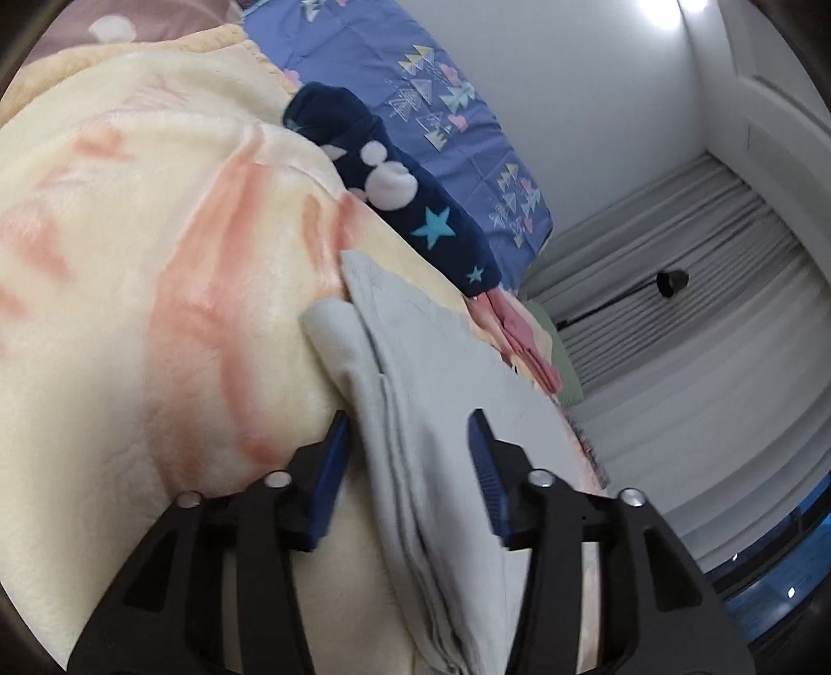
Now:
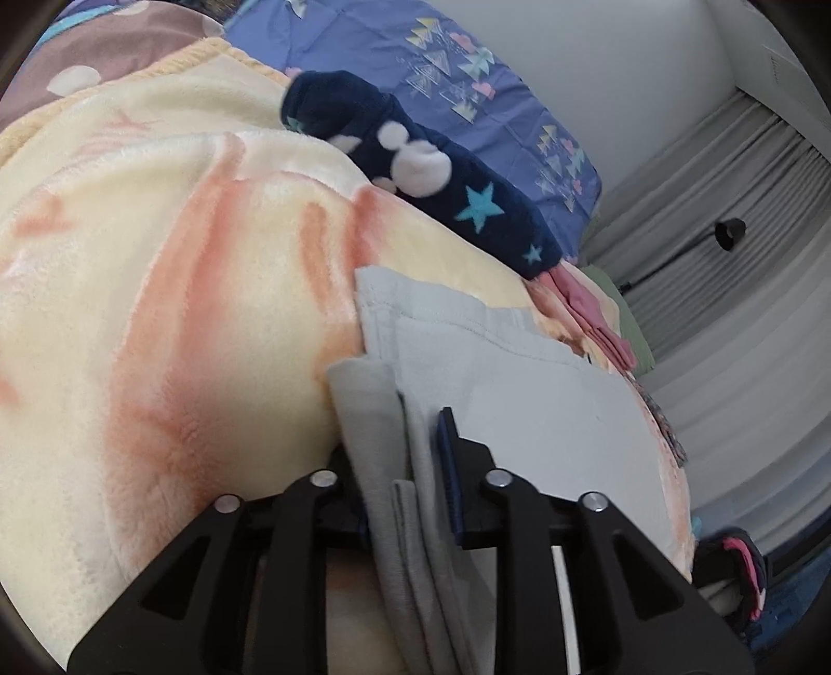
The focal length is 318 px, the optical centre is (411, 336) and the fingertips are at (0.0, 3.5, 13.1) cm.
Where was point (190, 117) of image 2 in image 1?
[212, 98]
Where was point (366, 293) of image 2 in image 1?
[350, 265]
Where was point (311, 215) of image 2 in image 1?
[310, 204]
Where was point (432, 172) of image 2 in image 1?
[399, 190]
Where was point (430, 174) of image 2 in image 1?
[398, 192]
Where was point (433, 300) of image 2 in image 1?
[395, 284]
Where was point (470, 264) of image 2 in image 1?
[420, 271]
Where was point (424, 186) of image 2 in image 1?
[390, 201]
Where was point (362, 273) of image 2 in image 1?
[345, 252]
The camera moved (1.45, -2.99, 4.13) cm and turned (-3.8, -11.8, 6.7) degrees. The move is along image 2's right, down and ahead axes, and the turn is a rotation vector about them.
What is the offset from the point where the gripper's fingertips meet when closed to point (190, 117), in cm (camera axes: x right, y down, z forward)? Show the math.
Match in image 1: (212, 98)
Lens distortion: large, but it mostly cancels out here
Without the rotation = (212, 98) rotated by (3.8, 11.8, -6.7) degrees = (262, 112)
Shift in x = 262 - 190 = 72 px
Pixels from centre = 262 - 411 = -149 px
Depth = (focal length * move right - pixels from centre * move ahead) / shift = (318 * 1.45 - (-149) * 4.13) / 72 = (461.1 - (-615.37)) / 72 = 1076.47 / 72 = 15.0 cm
Right of the camera: about -16.5 cm
Down from the camera: about -16.4 cm
From the fingertips = (right, down, depth) - fingertips = (-16.5, -16.4, 15.0) - (0.0, 3.5, 13.1) = (-16.5, -19.9, 1.9) cm
If I closed now, would that point be between the fingertips? no
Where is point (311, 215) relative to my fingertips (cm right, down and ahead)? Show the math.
Match in image 1: (310, 204)
Lens distortion: too large to triangulate
Depth by eye: about 14.9 cm
Right of the camera: about -5.1 cm
Down from the camera: about -6.2 cm
From the fingertips = (right, down, depth) - fingertips = (-5.1, -6.2, 14.9) - (0.0, 3.5, 13.1) = (-5.1, -9.7, 1.8) cm
If I closed now, would that point be between the fingertips? no
